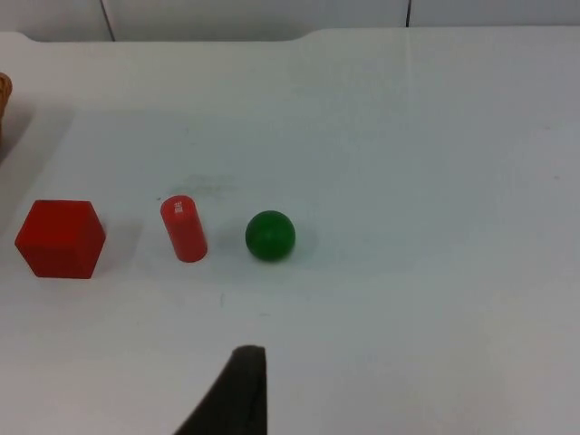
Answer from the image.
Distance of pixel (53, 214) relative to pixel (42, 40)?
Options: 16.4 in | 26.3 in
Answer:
16.4 in
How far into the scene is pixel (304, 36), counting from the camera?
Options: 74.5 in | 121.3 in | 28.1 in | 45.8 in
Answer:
28.1 in
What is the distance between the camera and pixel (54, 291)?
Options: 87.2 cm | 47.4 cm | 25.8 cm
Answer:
47.4 cm
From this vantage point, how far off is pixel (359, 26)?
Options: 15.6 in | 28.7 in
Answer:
28.7 in
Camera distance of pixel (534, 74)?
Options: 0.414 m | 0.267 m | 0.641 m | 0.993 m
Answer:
0.641 m
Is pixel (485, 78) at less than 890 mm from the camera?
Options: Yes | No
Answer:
Yes
